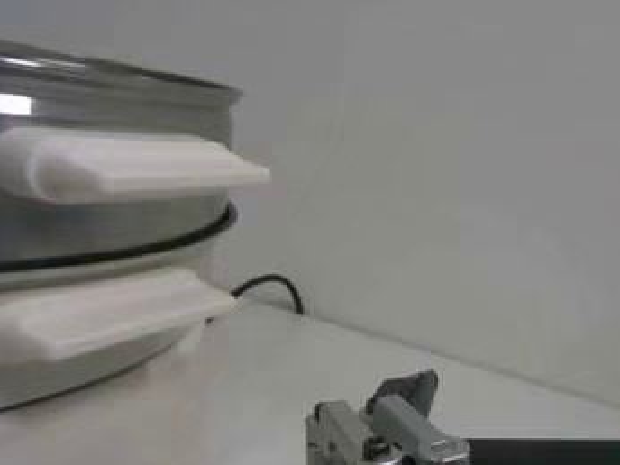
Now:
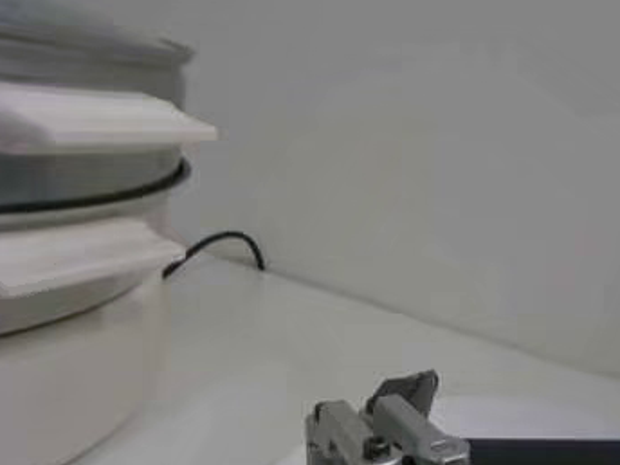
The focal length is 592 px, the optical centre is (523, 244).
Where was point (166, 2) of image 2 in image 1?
[208, 47]
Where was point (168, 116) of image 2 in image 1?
[222, 158]
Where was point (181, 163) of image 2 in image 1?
[227, 207]
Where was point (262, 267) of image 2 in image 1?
[300, 311]
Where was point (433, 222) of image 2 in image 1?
[478, 262]
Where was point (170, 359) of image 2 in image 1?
[211, 413]
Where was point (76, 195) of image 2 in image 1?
[124, 245]
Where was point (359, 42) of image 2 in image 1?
[401, 80]
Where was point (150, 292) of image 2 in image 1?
[194, 345]
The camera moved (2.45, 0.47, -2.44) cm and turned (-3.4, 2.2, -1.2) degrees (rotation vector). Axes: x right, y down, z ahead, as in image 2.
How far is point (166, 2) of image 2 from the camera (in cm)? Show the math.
Match in image 1: (208, 47)
Lens distortion: small
Without the rotation = (208, 47) rotated by (3.4, -2.2, 1.2) degrees = (175, -5)
Parallax in x = 175 - 166 = 9 px, too small to triangulate
Depth by eye ~ 60.4 cm
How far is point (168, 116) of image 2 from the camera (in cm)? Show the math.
Match in image 1: (222, 158)
Lens distortion: small
Without the rotation = (222, 158) rotated by (3.4, -2.2, 1.2) degrees = (192, 113)
Parallax in x = 192 - 168 = 24 px
Pixels from centre = 192 - 523 = -331 px
Depth = (focal length * move right - pixels from centre * move ahead) / parallax = (592 * 2.45 - (-331) * (-2.44)) / 24 = (1450.4 - 807.64) / 24 = 642.76 / 24 = 26.8 cm
